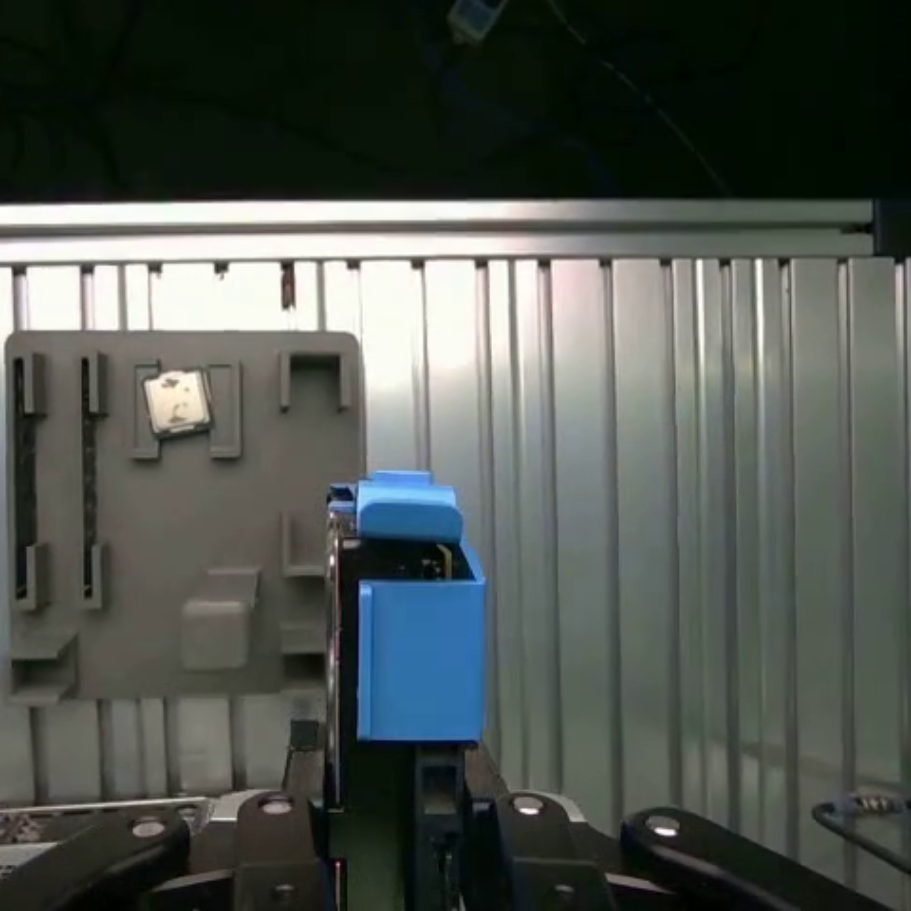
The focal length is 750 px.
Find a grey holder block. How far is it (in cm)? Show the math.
Pixel: (217, 617)
Opposite edges: (183, 615), (249, 623)
Apparent span = √((249 - 183)² + (623 - 615)²) = 66 px
True span ≈ 2.7 cm
Depth = focal length · true span / apparent span = 750 · 2.7 / 66 = 30.7 cm
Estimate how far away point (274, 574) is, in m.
0.449
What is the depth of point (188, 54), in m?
1.259
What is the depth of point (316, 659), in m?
0.429
